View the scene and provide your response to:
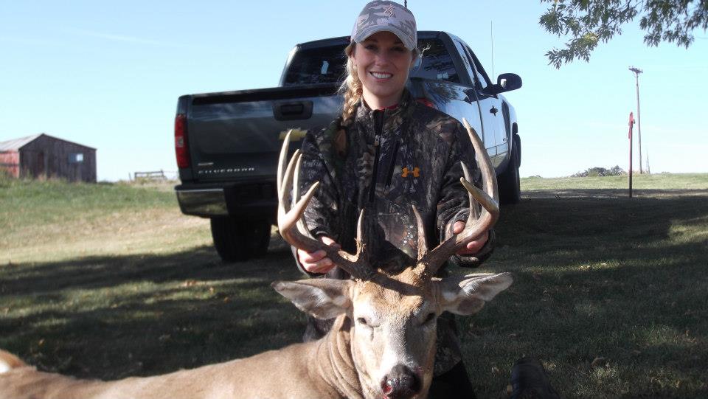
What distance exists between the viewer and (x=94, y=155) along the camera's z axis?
52750 millimetres

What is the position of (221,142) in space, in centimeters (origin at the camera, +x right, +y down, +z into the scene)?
(-137, -59, 833)

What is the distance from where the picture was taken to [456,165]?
3.78 metres

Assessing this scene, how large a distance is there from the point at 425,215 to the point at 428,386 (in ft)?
2.62

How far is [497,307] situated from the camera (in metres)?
6.69

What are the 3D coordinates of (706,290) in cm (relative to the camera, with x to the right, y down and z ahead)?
(305, 78, 694)

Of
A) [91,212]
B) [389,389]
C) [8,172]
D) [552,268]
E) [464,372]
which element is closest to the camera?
[389,389]

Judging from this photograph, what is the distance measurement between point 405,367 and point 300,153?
3.75 feet

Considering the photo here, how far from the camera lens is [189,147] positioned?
841cm

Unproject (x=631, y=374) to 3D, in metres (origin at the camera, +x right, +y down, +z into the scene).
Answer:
(1.75, 1.10, 5.06)

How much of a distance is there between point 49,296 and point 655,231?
753 centimetres

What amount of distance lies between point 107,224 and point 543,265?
14852mm

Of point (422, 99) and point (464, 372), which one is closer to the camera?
point (464, 372)

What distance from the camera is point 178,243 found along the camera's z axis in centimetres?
1416

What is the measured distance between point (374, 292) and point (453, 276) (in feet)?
1.32

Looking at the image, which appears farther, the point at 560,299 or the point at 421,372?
the point at 560,299

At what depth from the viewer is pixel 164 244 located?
567 inches

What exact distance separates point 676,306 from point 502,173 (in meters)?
5.31

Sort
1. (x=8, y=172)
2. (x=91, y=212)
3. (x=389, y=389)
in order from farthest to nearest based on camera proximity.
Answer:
(x=8, y=172)
(x=91, y=212)
(x=389, y=389)

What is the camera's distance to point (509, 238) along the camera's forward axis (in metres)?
10.5

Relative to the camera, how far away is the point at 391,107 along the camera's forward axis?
392cm

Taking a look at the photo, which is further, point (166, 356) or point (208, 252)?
point (208, 252)

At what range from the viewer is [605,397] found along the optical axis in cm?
479
